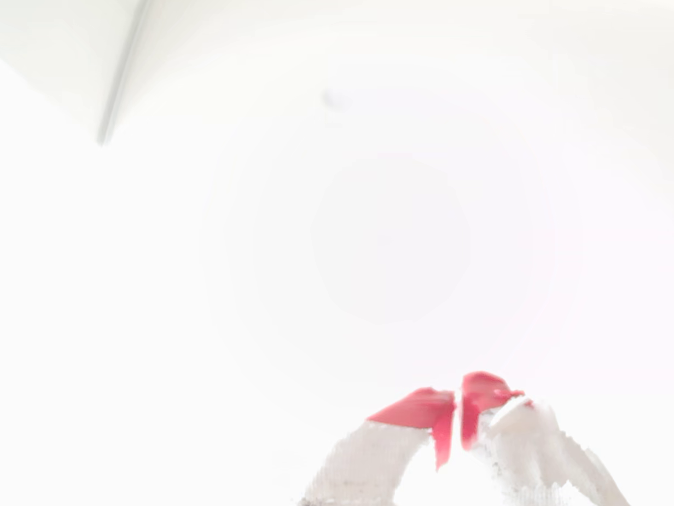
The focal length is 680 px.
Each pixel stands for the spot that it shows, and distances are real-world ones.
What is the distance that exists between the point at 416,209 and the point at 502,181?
52mm

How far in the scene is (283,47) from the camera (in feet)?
1.250

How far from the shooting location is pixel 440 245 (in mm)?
371

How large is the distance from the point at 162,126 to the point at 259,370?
0.153m

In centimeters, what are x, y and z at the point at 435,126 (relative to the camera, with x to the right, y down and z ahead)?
(5.5, -7.1, 37.5)

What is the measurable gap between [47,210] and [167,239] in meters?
0.087

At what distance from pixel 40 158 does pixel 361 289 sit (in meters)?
0.219

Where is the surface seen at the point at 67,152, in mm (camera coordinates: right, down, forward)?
(-170, -62, 383)

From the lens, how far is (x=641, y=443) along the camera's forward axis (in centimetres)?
35.6

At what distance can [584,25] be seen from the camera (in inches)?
14.72

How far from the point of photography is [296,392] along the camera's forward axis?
0.370 meters

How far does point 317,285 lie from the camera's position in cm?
37.4

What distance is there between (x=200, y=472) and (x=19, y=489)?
0.466 feet

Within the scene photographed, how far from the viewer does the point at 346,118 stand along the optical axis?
377 millimetres

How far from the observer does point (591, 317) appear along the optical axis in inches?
14.31

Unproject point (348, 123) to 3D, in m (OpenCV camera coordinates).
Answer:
(0.006, -0.073, 0.377)

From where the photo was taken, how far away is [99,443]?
37.5cm

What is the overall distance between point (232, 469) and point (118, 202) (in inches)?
6.67
